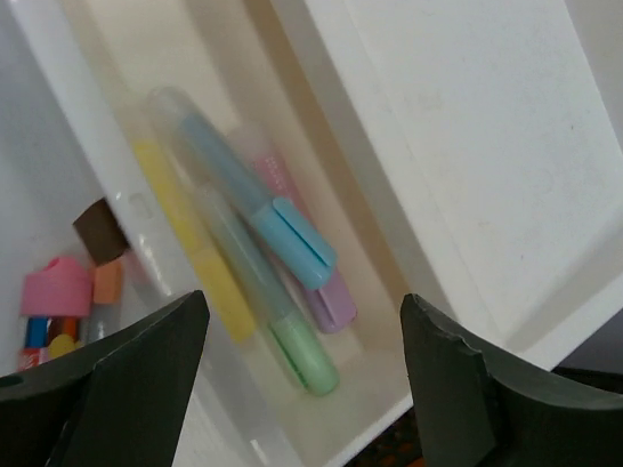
If the arm picks up objects in order from the right of the image to the left, which does it grab first, the green highlighter at <292, 332> or the pink cap at <56, 290>?
The green highlighter.
To check whether a tray fits between them, you run a ruler from the pink cap at <56, 290> toward the green highlighter at <292, 332>. Which way in the picture does it point, left or right?
Right.
After applying np.flipud to the image, which would appear lower, the green highlighter at <292, 332> or the translucent blue highlighter at <290, 235>?
The translucent blue highlighter.
